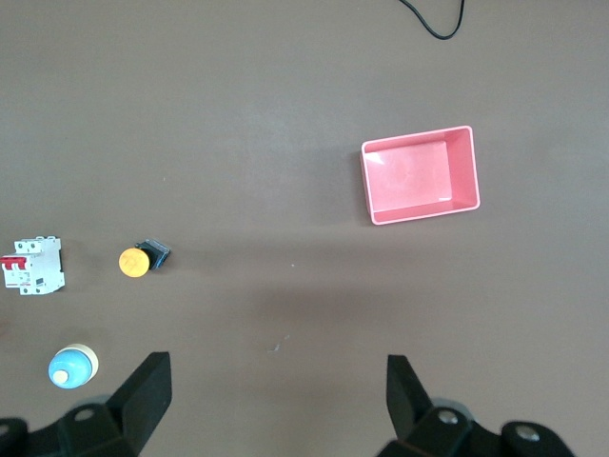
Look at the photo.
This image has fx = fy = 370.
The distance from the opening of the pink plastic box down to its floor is 6.4 centimetres.
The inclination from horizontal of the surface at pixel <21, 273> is 4°.
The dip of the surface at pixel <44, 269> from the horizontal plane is 89°.
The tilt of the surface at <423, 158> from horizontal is 1°.
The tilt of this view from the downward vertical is 7°.
